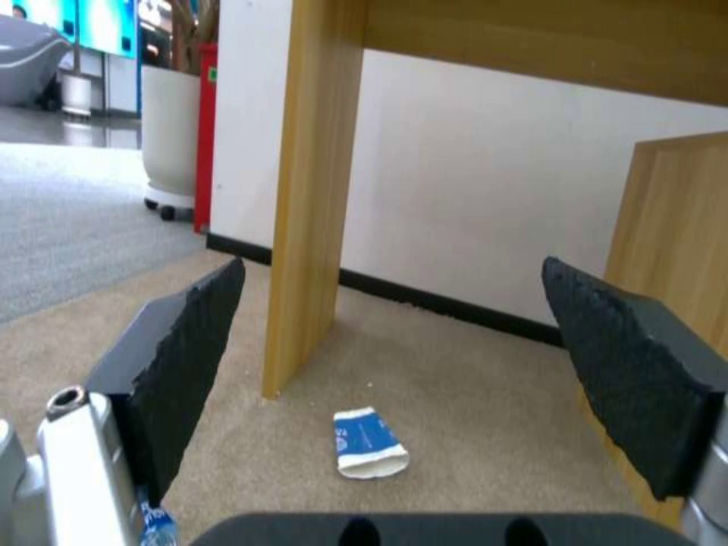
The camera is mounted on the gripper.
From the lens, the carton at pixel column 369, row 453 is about 58.4 cm away.
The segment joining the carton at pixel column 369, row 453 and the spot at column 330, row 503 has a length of 9.1 cm.
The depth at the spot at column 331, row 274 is 95.2 cm.
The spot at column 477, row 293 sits 120.8 cm from the camera.
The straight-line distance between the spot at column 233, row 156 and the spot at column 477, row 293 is 91.4 cm.
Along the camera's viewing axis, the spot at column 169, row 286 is 104.5 cm out.
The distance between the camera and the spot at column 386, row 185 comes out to 122.6 cm.
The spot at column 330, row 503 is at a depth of 52.0 cm.
